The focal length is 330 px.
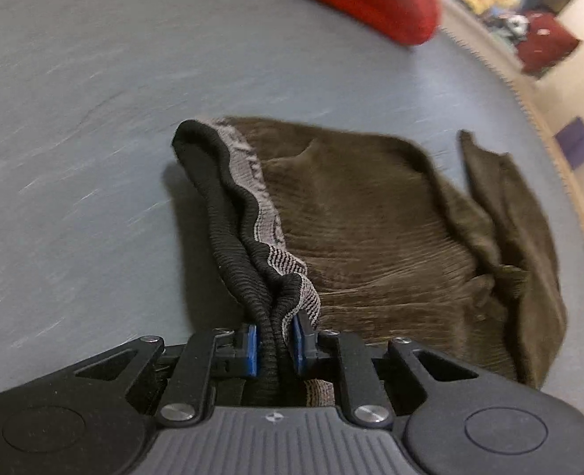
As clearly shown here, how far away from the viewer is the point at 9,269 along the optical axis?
0.160 metres

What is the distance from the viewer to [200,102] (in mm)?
304

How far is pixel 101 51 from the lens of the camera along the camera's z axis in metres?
0.272

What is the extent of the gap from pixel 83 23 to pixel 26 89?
0.454ft

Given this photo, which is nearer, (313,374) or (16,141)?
(313,374)

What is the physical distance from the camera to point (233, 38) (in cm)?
38.0

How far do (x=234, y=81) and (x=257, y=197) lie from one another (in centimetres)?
23.6

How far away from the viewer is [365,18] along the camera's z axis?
2.048ft

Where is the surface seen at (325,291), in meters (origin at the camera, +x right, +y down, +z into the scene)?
(0.024, 0.039, 0.233)

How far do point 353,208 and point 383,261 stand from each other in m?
0.055

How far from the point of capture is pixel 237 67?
355 millimetres

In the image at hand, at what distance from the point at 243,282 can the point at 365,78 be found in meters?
0.471

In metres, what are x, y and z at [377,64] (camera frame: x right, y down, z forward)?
(0.164, -0.325, 0.541)

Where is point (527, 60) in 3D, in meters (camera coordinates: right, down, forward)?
(1.145, -0.838, 1.084)

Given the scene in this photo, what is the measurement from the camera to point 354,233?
28.4 cm

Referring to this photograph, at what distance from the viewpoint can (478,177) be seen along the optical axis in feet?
1.495

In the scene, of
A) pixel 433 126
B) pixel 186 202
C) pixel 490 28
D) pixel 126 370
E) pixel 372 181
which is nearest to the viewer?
pixel 126 370

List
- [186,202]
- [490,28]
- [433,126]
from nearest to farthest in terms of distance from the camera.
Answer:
[186,202] < [433,126] < [490,28]

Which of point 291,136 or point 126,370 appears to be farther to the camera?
point 291,136

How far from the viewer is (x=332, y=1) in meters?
0.590

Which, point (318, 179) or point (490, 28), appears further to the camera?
point (490, 28)

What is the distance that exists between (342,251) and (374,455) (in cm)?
22.2

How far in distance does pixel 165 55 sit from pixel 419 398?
39.0cm
